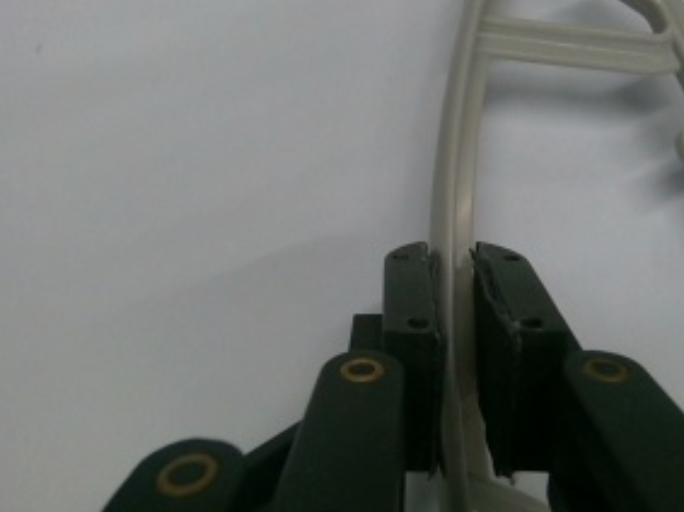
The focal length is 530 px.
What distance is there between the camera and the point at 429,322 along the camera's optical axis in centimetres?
7.6

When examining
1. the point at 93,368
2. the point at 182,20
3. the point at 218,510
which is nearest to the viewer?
the point at 218,510

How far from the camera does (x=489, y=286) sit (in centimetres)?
8.5

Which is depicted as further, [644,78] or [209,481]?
[644,78]

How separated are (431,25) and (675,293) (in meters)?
0.096

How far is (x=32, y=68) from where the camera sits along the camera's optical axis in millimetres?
140

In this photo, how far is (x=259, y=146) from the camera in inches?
5.22

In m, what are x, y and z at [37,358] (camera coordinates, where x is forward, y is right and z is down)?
(0.117, -0.063, 0.022)

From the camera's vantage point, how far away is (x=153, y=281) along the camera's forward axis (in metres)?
0.122

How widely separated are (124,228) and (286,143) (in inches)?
1.67

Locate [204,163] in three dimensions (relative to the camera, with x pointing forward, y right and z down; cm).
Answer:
(13.1, -3.3, -2.3)

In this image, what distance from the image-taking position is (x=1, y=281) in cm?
12.2

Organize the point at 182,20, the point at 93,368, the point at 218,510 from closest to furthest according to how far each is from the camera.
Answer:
the point at 218,510
the point at 93,368
the point at 182,20

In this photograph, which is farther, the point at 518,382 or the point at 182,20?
the point at 182,20

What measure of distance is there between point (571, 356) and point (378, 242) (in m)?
0.062

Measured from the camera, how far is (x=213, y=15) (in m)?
0.146

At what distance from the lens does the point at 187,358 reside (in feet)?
0.381

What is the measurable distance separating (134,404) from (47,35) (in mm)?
99

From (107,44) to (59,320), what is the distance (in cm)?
7.3

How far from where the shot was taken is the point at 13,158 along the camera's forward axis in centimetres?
13.2

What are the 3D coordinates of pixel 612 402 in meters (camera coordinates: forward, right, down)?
(0.060, 0.033, 0.018)

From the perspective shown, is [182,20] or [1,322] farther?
[182,20]

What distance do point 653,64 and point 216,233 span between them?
0.385ft
